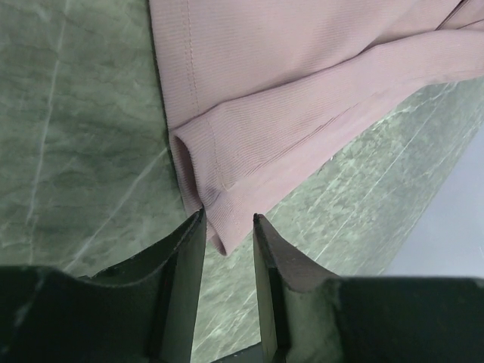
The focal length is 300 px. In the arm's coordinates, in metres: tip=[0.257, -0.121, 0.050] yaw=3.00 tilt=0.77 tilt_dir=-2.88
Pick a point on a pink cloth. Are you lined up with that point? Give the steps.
Pink cloth: pixel (273, 82)
Where the gripper would land if lowered straight down: (188, 186)
Error right in the picture: about 0.067 m
Error up in the picture: about 0.047 m
Picture right, in the arm's axes = (cos(yaw), sin(yaw)) = (cos(3.00), sin(3.00)) = (-0.990, 0.141)
Picture up, in the arm's axes = (-sin(yaw), cos(yaw)) = (-0.141, -0.990)
Move = error right * picture right + error up * picture up = 0.067 * (-0.990, 0.141) + 0.047 * (-0.141, -0.990) = (-0.073, -0.037) m
Target = tip + move = (0.257, -0.121) + (-0.073, -0.037) = (0.184, -0.158) m
Length of the move = sqrt((-0.073)^2 + (-0.037)^2) = 0.082 m
Lined up (within 0.02 m)? 0.082 >= 0.02, so no
